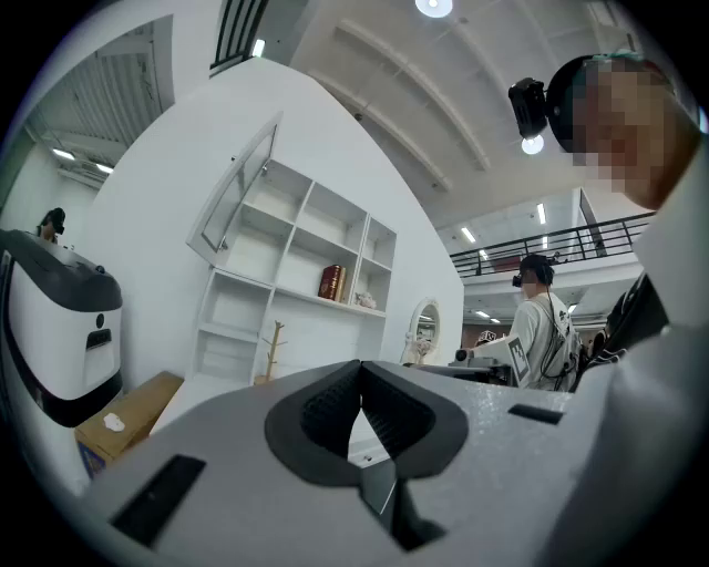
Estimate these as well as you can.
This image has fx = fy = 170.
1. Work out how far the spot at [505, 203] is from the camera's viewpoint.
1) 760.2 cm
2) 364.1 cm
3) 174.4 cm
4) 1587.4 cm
2)
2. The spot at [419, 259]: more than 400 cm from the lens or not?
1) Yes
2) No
2)
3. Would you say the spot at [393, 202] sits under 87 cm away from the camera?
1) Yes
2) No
2)
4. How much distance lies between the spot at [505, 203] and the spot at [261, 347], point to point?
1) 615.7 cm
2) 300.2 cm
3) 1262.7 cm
1)
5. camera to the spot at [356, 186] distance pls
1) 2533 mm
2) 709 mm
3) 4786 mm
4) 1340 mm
4)
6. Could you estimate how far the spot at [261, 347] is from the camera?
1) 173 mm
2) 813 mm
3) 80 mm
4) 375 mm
2)
